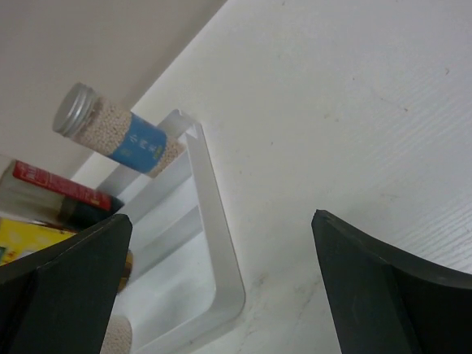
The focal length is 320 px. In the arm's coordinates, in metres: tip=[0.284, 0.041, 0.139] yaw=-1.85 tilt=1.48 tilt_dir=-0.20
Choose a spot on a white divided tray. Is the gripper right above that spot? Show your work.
White divided tray: at (185, 290)
Where the gripper would land: (343, 274)
Gap right in the image ~ -0.165 m
Gap up in the image ~ 0.016 m (measured parallel to the ground, though from here the point appears below the landing spot)
Image right, in the arm's axes = (cos(yaw), sin(yaw)) = (cos(-1.85), sin(-1.85)) = (-0.276, -0.961)
Image up, in the arm's axes = (-sin(yaw), cos(yaw)) = (0.961, -0.276)
Move = gap right * image right + gap up * image up = -0.165 * (-0.276, -0.961) + 0.016 * (0.961, -0.276) = (0.061, 0.154) m
Target = tip + move = (0.284, 0.041) + (0.061, 0.154) = (0.345, 0.195) m
Distance to move = sqrt(0.061**2 + 0.154**2) = 0.166 m
Lined up (within 0.02 m)? 0.166 >= 0.02, so no
